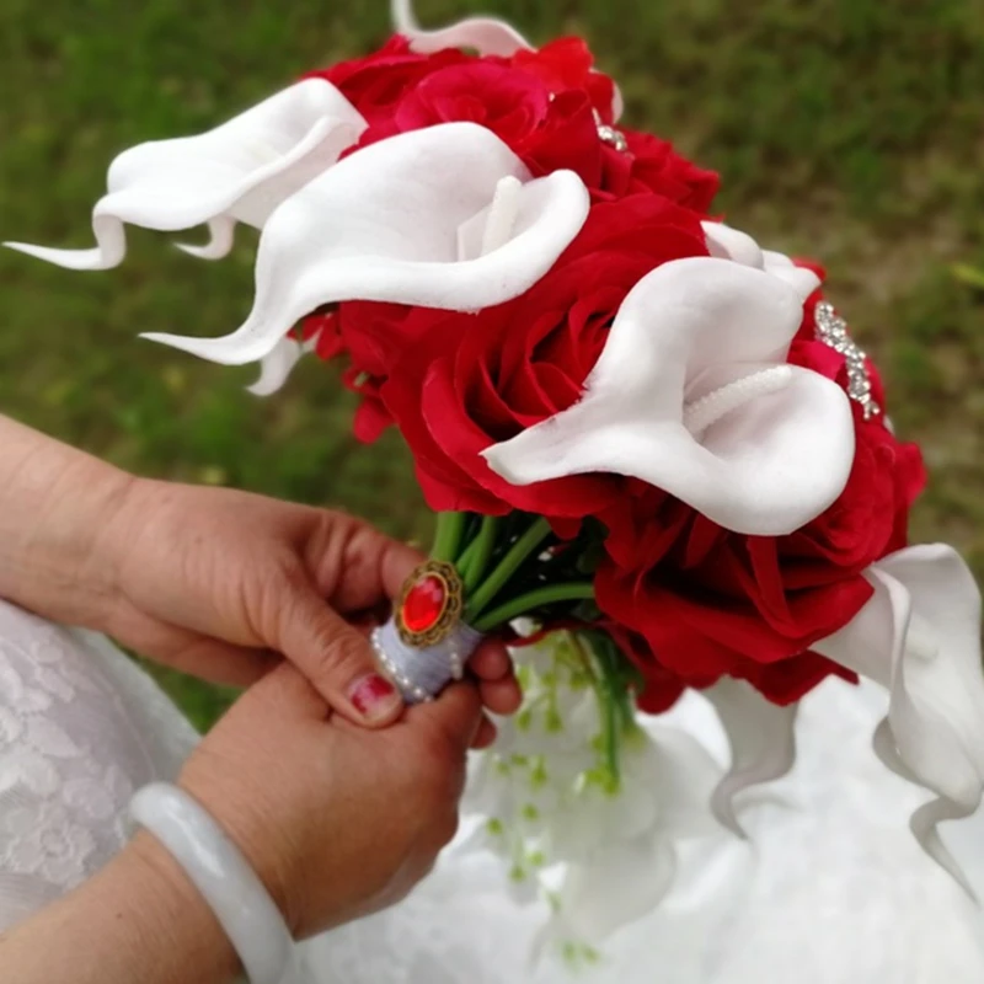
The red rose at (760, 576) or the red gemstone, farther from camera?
The red gemstone.
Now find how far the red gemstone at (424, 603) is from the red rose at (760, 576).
About 4.9 inches.
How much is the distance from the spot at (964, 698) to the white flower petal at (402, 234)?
About 7.7 inches.
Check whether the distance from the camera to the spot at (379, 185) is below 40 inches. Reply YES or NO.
YES.
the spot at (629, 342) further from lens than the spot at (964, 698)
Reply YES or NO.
NO.
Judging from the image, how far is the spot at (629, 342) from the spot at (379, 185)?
About 3.2 inches.
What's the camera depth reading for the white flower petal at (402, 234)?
About 18.1 inches.
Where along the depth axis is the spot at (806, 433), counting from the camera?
About 17.4 inches.
